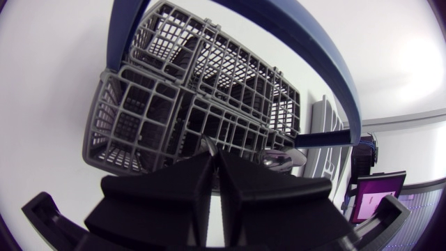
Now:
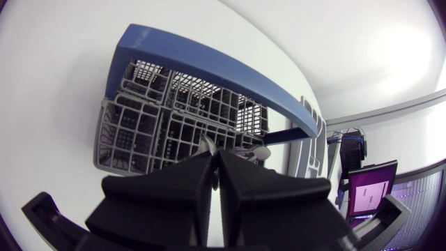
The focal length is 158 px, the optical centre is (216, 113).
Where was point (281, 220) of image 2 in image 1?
on the gripper
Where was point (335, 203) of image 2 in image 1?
[341, 208]
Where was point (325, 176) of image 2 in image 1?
[336, 180]
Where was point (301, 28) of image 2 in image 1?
[326, 23]
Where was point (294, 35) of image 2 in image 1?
hidden
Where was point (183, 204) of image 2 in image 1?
on the gripper
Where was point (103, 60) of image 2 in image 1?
hidden
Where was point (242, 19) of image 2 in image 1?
hidden
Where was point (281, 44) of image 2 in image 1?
hidden
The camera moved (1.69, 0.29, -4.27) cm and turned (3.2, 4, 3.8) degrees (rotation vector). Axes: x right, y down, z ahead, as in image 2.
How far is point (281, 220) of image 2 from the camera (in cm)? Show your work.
Match in image 1: it moves with the camera, so can't triangulate
Depth ~ 3.4 cm
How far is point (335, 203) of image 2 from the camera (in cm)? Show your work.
Match in image 1: (341, 208)
Lens distortion: too large to triangulate
Depth ~ 85.0 cm
